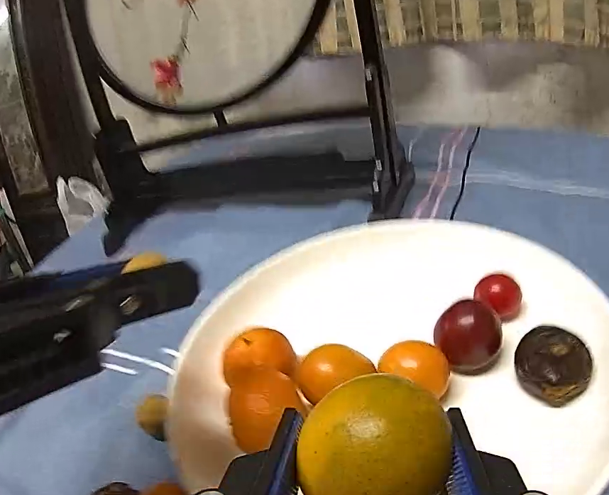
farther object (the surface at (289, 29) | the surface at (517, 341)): The surface at (289, 29).
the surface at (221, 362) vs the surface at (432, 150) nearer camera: The surface at (221, 362).
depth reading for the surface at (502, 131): 20.9 inches.
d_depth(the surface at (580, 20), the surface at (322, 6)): 10.8 inches.
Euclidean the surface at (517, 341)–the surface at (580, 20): 29.1 inches.
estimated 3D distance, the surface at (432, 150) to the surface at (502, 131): 4.5 inches.
